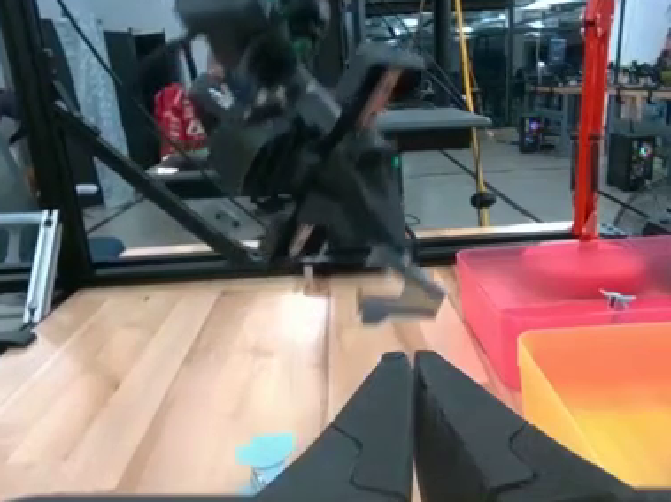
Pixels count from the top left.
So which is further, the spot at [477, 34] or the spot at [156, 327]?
spot at [477, 34]
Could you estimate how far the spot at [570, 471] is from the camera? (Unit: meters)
0.061
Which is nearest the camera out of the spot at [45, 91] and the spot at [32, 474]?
spot at [32, 474]
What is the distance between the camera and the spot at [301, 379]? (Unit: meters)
0.497
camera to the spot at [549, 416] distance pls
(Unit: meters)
0.328
